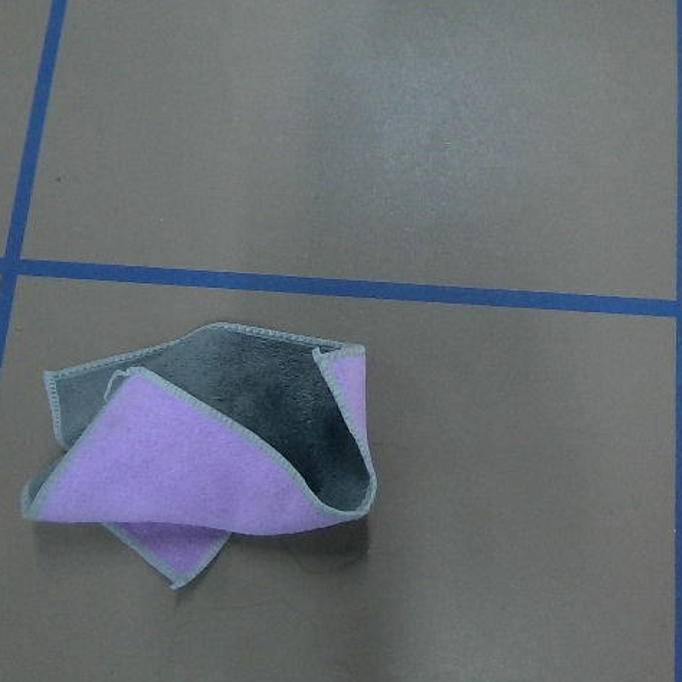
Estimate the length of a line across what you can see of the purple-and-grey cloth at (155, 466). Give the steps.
Physical span ~ 18.7 cm
Opposite edges: (22, 506), (365, 405)
Apparent span = sqrt((365 - 22)**2 + (506 - 405)**2) = 358 px
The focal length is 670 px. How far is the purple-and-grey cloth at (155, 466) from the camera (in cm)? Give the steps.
Distance = focal length * physical span / apparent span = 670 * 18.7 / 358 = 35.0 cm
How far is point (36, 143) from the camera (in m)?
0.417
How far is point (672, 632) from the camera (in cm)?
35.6
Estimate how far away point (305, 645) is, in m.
0.362
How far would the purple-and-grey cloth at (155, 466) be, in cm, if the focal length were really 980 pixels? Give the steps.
Distance = focal length * physical span / apparent span = 980 * 18.7 / 358 = 51.2 cm
